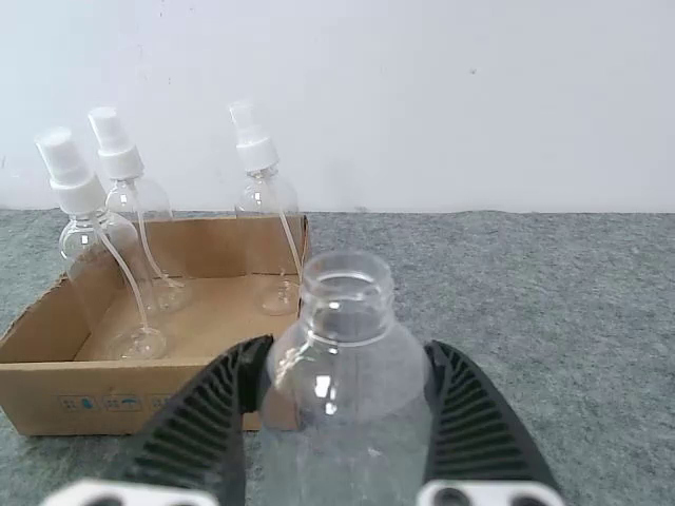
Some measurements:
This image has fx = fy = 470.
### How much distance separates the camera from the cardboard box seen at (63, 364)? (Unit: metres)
approx. 0.234 metres

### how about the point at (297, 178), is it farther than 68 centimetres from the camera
no

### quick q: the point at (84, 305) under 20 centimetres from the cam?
no

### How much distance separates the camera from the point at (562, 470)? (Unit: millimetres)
approx. 238 millimetres

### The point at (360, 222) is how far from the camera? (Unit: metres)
approx. 0.463 metres

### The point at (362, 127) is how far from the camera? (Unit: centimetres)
approx. 44.4 centimetres

